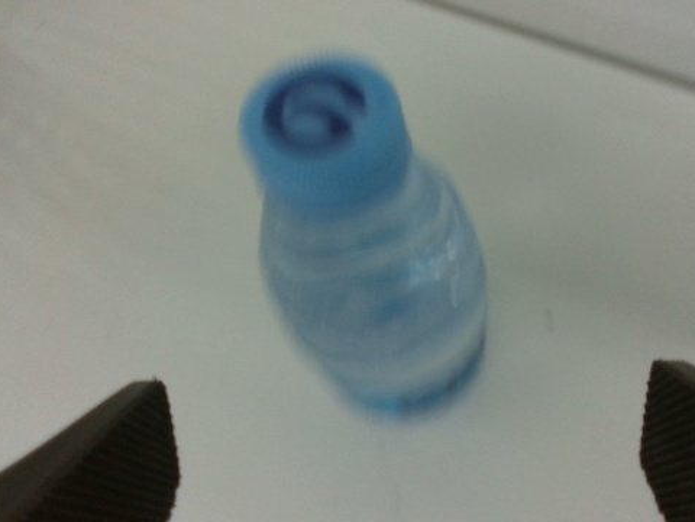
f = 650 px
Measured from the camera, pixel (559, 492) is 237 mm away.
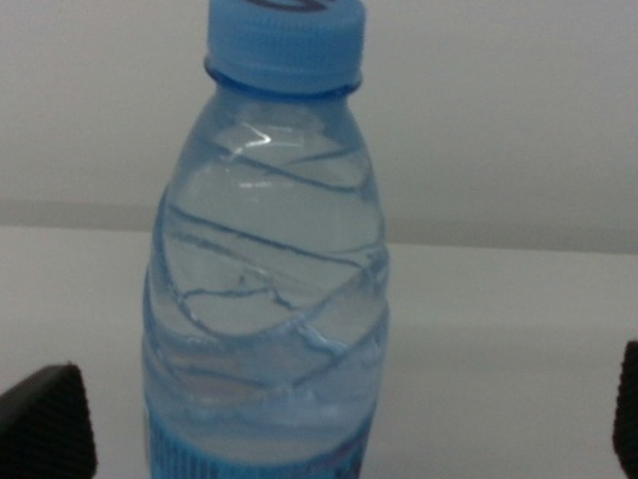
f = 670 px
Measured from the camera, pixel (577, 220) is 448 mm away.
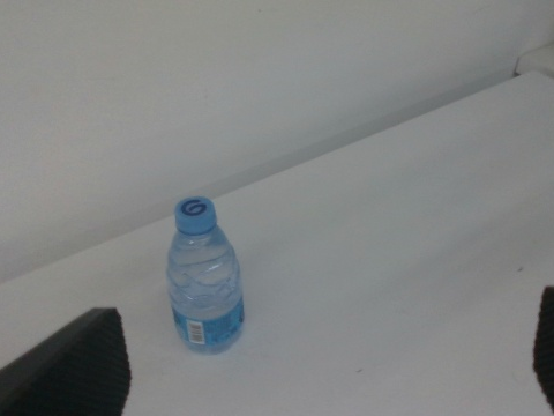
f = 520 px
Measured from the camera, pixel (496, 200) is 652 mm away.
